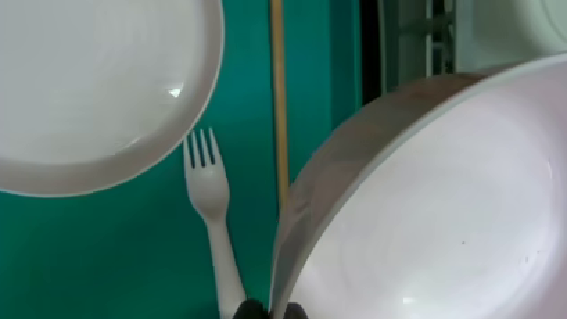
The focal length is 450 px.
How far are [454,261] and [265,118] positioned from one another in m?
0.176

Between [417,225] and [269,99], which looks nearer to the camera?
[417,225]

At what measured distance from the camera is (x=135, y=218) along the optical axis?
273 millimetres

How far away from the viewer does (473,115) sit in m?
0.117

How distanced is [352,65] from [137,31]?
0.132 m

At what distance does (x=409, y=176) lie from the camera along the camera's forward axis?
0.396ft

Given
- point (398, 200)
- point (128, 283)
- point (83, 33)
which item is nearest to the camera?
point (398, 200)

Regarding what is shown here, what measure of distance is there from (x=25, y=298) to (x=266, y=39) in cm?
21.4

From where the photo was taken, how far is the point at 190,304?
0.285 m

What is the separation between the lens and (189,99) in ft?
0.859

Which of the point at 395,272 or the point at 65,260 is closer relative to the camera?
the point at 395,272

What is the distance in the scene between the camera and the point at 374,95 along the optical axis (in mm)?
285

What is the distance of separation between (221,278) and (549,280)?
0.191 metres

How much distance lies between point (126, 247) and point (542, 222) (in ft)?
0.736

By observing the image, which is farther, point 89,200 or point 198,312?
point 198,312

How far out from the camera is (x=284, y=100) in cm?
28.8

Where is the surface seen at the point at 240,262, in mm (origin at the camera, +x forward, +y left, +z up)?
(290, 28, -67)

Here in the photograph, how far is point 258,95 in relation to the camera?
0.285 metres

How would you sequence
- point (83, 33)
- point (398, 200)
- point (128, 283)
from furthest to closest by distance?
point (128, 283) → point (83, 33) → point (398, 200)

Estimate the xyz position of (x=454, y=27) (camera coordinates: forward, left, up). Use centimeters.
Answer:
(21.0, -7.9, 6.1)

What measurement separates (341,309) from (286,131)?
17.2 centimetres

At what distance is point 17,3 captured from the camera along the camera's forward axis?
244 millimetres

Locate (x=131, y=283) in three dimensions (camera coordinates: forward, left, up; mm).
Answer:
(275, 94, -77)
